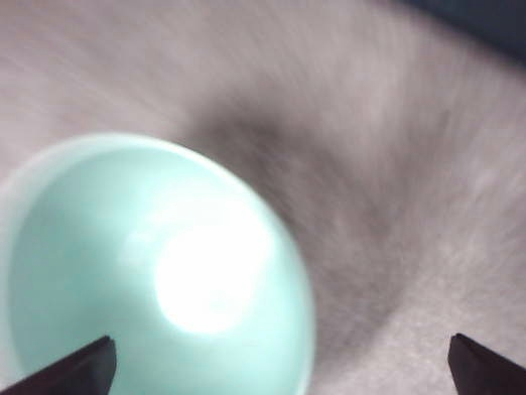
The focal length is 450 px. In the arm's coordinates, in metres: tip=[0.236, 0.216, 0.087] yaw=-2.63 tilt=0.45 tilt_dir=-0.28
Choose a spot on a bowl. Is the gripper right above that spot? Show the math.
Bowl: pixel (154, 311)
Where the gripper would land: (334, 305)
Error right in the picture ≈ -0.078 m
Error up in the picture ≈ -0.007 m
Picture right, in the arm's axes = (cos(yaw), sin(yaw)) = (cos(-2.63), sin(-2.63)) = (-0.872, -0.490)
Picture up, in the arm's axes = (-sin(yaw), cos(yaw)) = (0.490, -0.872)
Move = error right · picture right + error up · picture up = -0.078 · (-0.872, -0.490) + (-0.007) · (0.490, -0.872) = (0.065, 0.044) m
Target = tip + move = (0.236, 0.216) + (0.065, 0.044) = (0.301, 0.260) m
Length of the move = √(0.065² + 0.044²) = 0.078 m
Lined up (within 0.02 m)? 0.078 ≥ 0.02, so no
